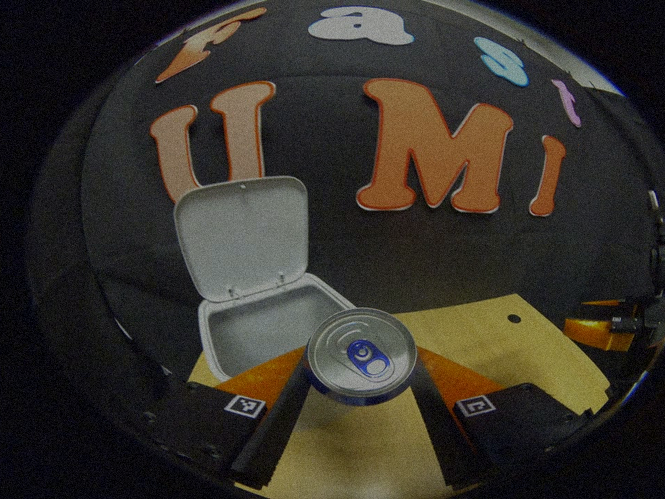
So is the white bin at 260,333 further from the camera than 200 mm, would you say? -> Yes
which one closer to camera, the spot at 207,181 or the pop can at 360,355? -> pop can at 360,355
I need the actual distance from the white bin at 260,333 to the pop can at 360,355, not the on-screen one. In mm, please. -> 325
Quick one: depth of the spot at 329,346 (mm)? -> 112
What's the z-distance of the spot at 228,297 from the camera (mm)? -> 330
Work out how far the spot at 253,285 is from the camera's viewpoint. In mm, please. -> 355
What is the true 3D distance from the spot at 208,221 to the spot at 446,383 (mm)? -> 316
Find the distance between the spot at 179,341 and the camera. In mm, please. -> 564
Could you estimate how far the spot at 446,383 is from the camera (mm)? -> 81
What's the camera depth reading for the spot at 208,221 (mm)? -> 268
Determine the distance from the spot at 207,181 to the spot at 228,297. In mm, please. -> 257
